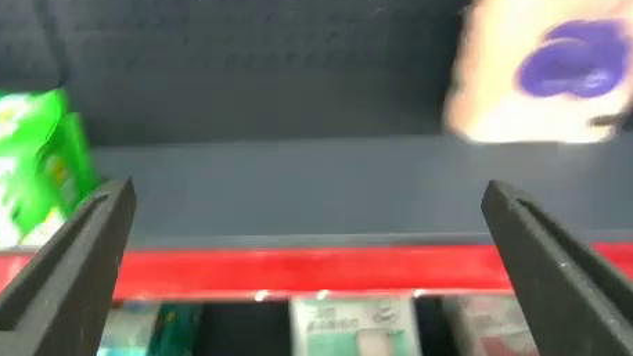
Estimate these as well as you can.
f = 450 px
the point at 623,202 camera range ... 38.8 cm
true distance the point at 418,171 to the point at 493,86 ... 9.6 cm
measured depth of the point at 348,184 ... 40.6 cm
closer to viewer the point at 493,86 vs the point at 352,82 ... the point at 493,86
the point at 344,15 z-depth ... 55.8 cm
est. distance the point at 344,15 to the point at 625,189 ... 33.8 cm
